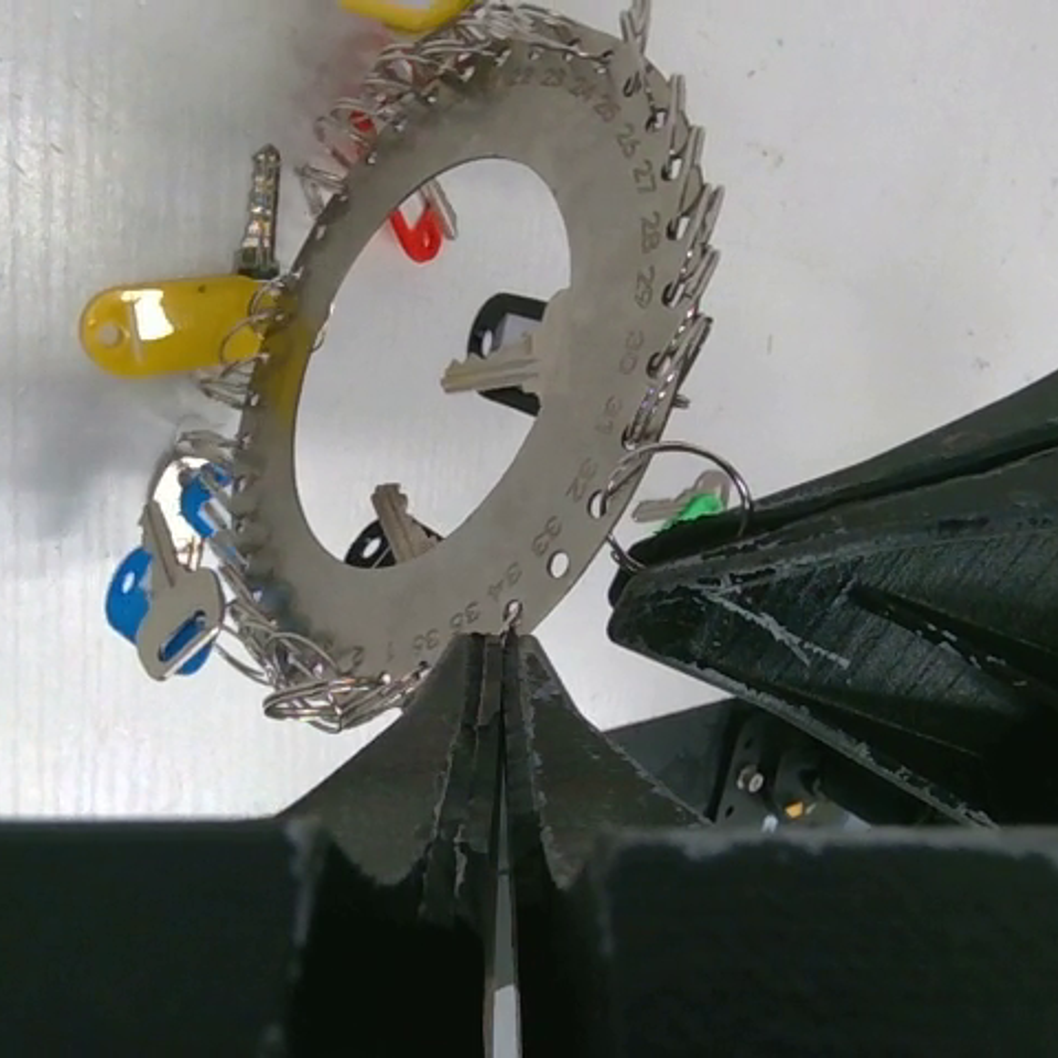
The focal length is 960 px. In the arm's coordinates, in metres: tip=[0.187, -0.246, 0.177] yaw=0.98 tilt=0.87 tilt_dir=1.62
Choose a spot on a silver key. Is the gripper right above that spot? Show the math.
Silver key: at (710, 486)
Going straight down, the gripper lands at: (117, 444)
Offset right in the picture ≈ 0.227 m
Offset up in the picture ≈ -0.060 m
Picture right, in the arm's axes = (cos(yaw), sin(yaw)) = (cos(0.98), sin(0.98)) = (0.557, 0.830)
Picture up, in the arm's axes = (-sin(yaw), cos(yaw)) = (-0.830, 0.557)
Move = offset right × picture right + offset up × picture up = 0.227 × (0.557, 0.830) + (-0.060) × (-0.830, 0.557) = (0.176, 0.155) m
New position = tip + move = (0.187, -0.246) + (0.176, 0.155) = (0.363, -0.091) m
Distance to move = √(0.176² + 0.155²) = 0.235 m
Lined up (within 0.02 m)? 0.235 ≥ 0.02, so no
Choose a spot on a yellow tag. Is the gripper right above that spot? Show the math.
Yellow tag: at (153, 325)
Going straight down, the gripper lands at: (117, 444)
Offset right in the picture ≈ 0.012 m
Offset up in the picture ≈ 0.031 m
Picture right, in the arm's axes = (cos(yaw), sin(yaw)) = (cos(0.98), sin(0.98)) = (0.557, 0.830)
Picture up, in the arm's axes = (-sin(yaw), cos(yaw)) = (-0.830, 0.557)
Move = offset right × picture right + offset up × picture up = 0.012 × (0.557, 0.830) + 0.031 × (-0.830, 0.557) = (-0.019, 0.027) m
New position = tip + move = (0.187, -0.246) + (-0.019, 0.027) = (0.168, -0.219) m
Distance to move = √((-0.019)² + 0.027²) = 0.033 m
Lined up (within 0.02 m)? 0.033 ≥ 0.02, so no
